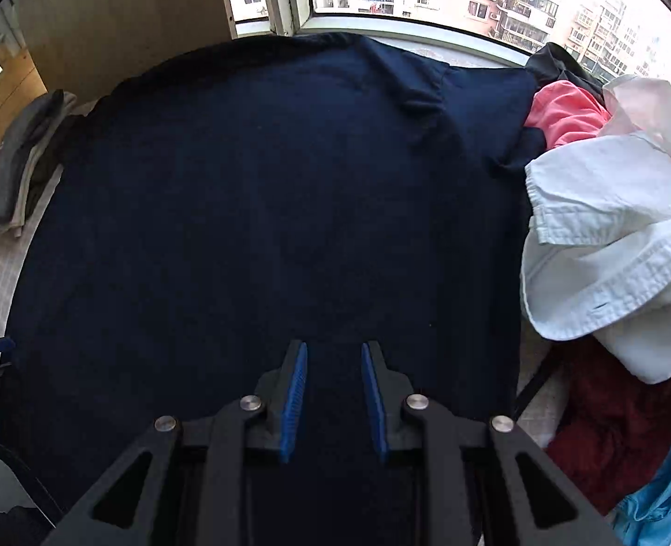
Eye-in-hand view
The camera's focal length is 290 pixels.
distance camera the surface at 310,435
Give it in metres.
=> 0.160 metres
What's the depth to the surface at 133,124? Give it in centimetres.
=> 24.6 centimetres
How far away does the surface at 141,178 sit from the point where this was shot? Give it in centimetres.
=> 22.1 centimetres
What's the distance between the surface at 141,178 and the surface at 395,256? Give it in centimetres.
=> 24.6 centimetres
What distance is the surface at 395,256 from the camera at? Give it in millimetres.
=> 195 millimetres
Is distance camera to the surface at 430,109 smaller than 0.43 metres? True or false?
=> true
